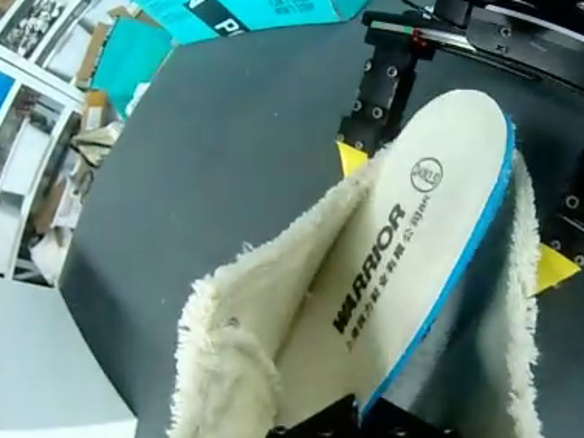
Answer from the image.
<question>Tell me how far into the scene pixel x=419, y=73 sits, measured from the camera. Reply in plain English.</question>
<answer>In this image, the depth of pixel x=419, y=73 is roughly 7.7 inches.</answer>
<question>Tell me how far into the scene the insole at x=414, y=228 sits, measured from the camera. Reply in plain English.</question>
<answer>In this image, the depth of the insole at x=414, y=228 is roughly 3.9 inches.</answer>
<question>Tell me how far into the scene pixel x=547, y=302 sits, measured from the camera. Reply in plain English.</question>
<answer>In this image, the depth of pixel x=547, y=302 is roughly 4.5 inches.</answer>
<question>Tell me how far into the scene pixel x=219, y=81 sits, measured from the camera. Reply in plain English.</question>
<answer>In this image, the depth of pixel x=219, y=81 is roughly 12.4 inches.</answer>
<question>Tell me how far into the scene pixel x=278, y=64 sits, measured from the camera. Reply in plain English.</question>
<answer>In this image, the depth of pixel x=278, y=64 is roughly 10.8 inches.</answer>
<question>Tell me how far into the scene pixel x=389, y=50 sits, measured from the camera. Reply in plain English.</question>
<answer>In this image, the depth of pixel x=389, y=50 is roughly 5.3 inches.</answer>
